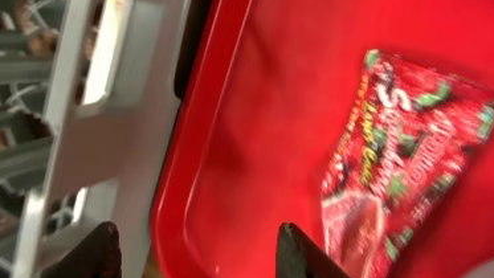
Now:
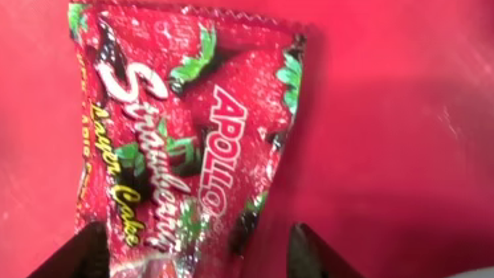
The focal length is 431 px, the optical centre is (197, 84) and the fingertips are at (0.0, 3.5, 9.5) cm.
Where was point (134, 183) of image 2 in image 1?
[375, 151]
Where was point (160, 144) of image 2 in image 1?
[396, 135]
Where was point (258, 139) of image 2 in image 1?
[455, 147]
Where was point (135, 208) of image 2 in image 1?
[372, 164]
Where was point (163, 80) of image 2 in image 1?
[410, 101]
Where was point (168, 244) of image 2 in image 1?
[380, 192]
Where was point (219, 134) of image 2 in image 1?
[432, 139]
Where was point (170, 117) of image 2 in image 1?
[406, 121]
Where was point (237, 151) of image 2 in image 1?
[440, 151]
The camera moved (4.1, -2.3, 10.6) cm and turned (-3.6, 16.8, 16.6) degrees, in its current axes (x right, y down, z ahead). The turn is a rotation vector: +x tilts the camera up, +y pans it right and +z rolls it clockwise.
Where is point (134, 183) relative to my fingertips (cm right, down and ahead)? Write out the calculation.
Match in image 1: (375, 151)
Lens distortion: small
Without the rotation = (375, 151) rotated by (3.6, -16.8, -16.6) degrees = (247, 88)
Parallax in x = 247 - 134 = 113 px
Pixels from centre = 247 - 197 = 50 px
Depth = (focal length × move right - pixels from centre × move ahead) / parallax = (431 × 4.1 - 50 × 10.6) / 113 = (1767.1 - 530) / 113 = 1237.1 / 113 = 10.9 cm
Right of the camera = (x - centre x) × depth / focal length = (134 - 197) × 10.9 / 431 = -1.6 cm
Down from the camera = (y - centre y) × depth / focal length = (183 - 84) × 10.9 / 431 = 2.5 cm
From the fingertips = (right, down, depth) - fingertips = (-1.6, 2.5, 10.9) - (0.0, 3.5, 9.5) = (-1.6, -1.0, 1.4) cm
If I closed now, would that point be between the fingertips? no
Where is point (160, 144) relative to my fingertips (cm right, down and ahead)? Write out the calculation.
Match in image 1: (396, 135)
Lens distortion: small
Without the rotation = (396, 135) rotated by (3.6, -16.8, -16.6) degrees = (261, 68)
Parallax in x = 261 - 160 = 101 px
Pixels from centre = 261 - 197 = 64 px
Depth = (focal length × move right - pixels from centre × move ahead) / parallax = (431 × 4.1 - 64 × 10.6) / 101 = (1767.1 - 678.4) / 101 = 1088.7 / 101 = 10.8 cm
Right of the camera = (x - centre x) × depth / focal length = (160 - 197) × 10.8 / 431 = -0.9 cm
Down from the camera = (y - centre y) × depth / focal length = (144 - 84) × 10.8 / 431 = 1.5 cm
From the fingertips = (right, down, depth) - fingertips = (-0.9, 1.5, 10.8) - (0.0, 3.5, 9.5) = (-0.9, -2.0, 1.3) cm
If I closed now, would that point be between the fingertips? no
